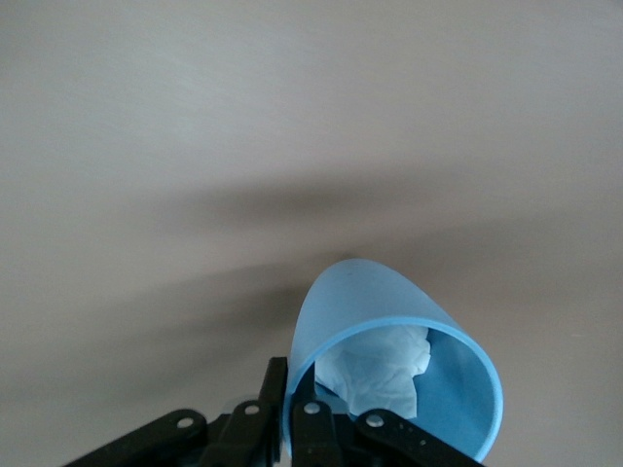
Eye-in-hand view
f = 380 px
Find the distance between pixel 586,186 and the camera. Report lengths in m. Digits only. 0.285
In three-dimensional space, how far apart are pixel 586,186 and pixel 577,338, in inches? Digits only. 5.1
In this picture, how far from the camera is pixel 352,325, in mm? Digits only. 133
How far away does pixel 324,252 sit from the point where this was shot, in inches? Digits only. 10.6
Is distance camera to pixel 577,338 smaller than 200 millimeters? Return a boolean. false
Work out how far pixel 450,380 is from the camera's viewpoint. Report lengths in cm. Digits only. 17.5
